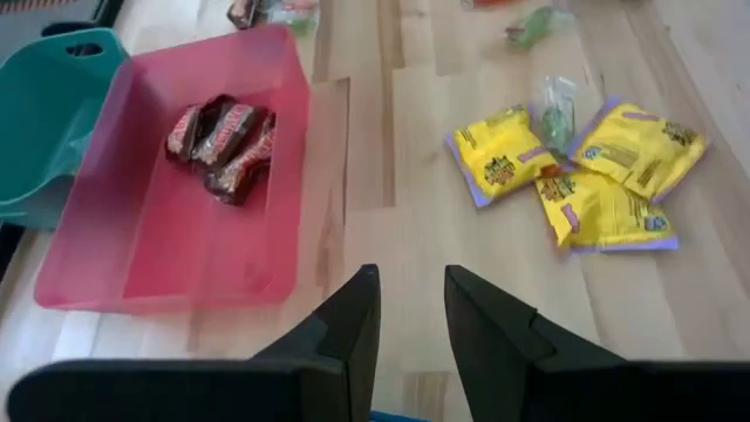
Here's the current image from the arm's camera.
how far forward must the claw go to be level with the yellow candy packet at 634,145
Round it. Roughly 7 in ahead of the tips.
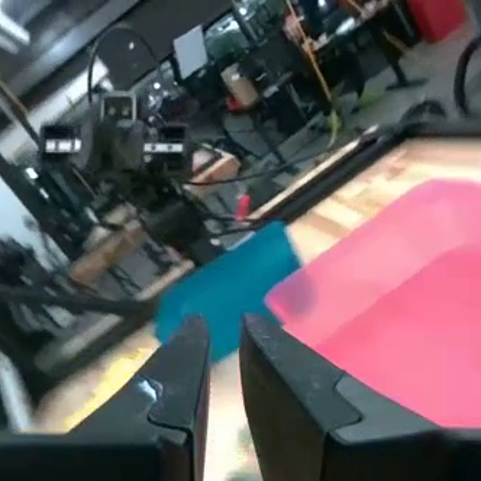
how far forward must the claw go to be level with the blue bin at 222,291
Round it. Roughly 15 in ahead of the tips.
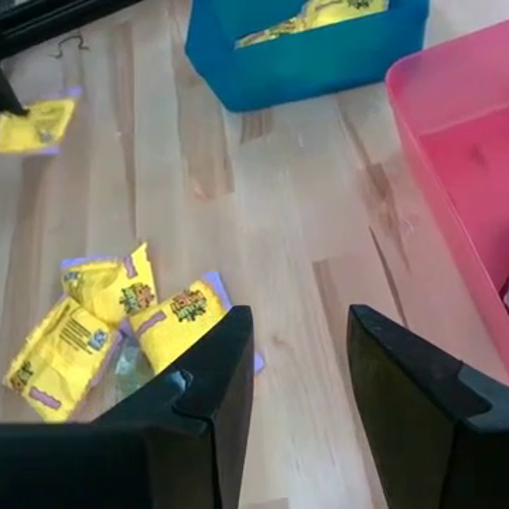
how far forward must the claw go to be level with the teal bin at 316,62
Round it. Roughly 11 in ahead of the tips.
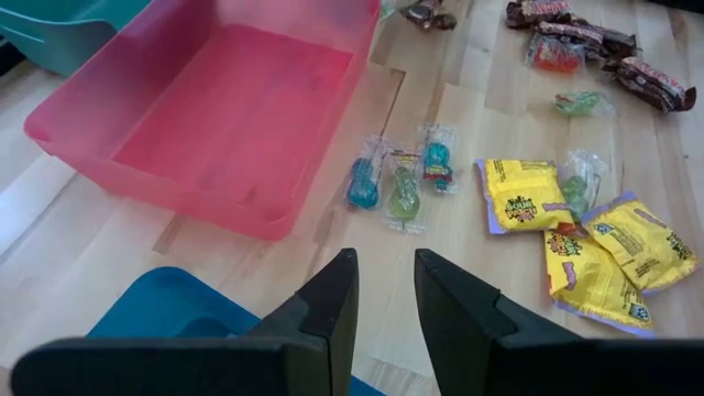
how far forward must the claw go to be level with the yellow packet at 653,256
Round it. Roughly 6 in ahead of the tips.
